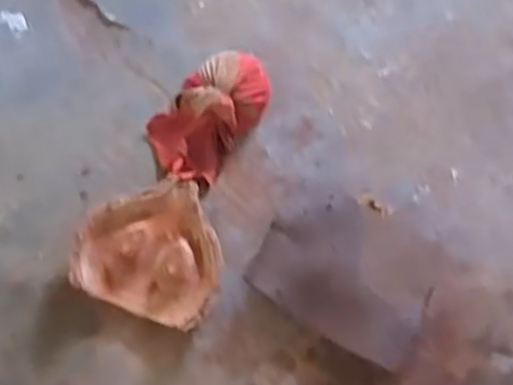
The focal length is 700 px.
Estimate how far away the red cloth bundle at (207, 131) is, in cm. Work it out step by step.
Edge pixels: (254, 55), (162, 178)
Actual size ≈ 30.3 cm
Size in the image = sqrt((254 - 162)^2 + (178 - 55)^2) = 154 px
Depth = focal length * actual size / size in the image = 700 * 30.3 / 154 = 137.7 cm
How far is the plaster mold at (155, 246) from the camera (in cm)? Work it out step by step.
Edge pixels: (69, 262), (224, 262)
Actual size ≈ 29.0 cm
Size in the image = 224 - 69 = 155 px
Depth = focal length * actual size / size in the image = 700 * 29.0 / 155 = 131.0 cm
